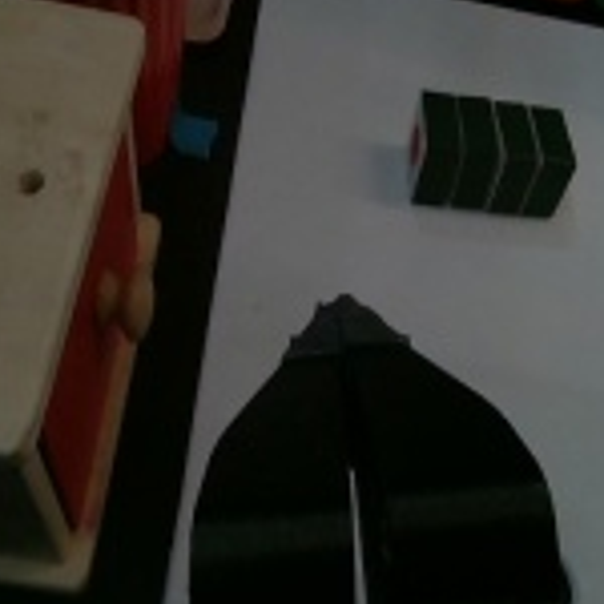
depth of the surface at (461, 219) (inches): 15.2
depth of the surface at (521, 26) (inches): 18.9
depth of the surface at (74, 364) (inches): 9.6
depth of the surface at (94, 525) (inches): 11.4
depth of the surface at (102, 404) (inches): 11.9
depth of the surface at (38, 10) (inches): 10.8
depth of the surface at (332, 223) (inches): 14.9
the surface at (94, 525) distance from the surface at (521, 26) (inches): 16.1
